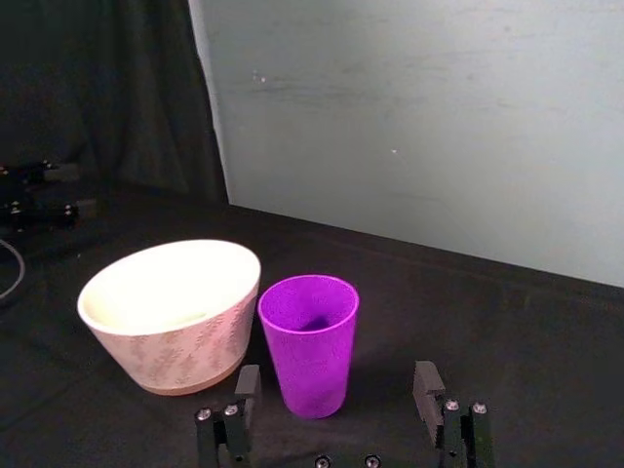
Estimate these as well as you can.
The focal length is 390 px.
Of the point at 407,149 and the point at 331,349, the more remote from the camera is the point at 407,149.
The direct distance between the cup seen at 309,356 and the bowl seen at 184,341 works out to 8 centimetres.
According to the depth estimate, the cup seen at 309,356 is 23 centimetres from the camera.
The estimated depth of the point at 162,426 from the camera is 26 centimetres.
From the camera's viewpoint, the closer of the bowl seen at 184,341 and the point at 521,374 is the bowl seen at 184,341.
